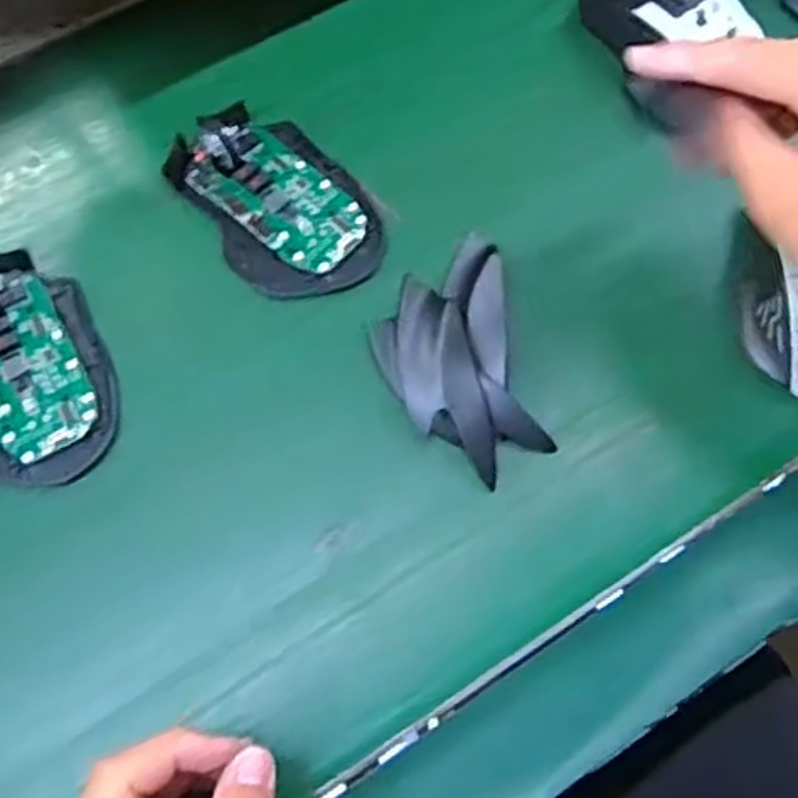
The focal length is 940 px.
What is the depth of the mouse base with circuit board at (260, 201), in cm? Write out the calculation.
Endpoints: (197, 118), (361, 283)
True size ≈ 11.3 cm
Size in pixels = √((361 - 197)² + (283 - 118)²) = 233 px
Depth = focal length · true size / size in pixels = 940 · 11.3 / 233 = 45.6 cm
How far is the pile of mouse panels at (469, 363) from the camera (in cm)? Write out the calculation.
Endpoints: (426, 282), (486, 488)
True size ≈ 9.8 cm
Size in pixels = √((486 - 426)² + (488 - 282)²) = 215 px
Depth = focal length · true size / size in pixels = 940 · 9.8 / 215 = 42.8 cm
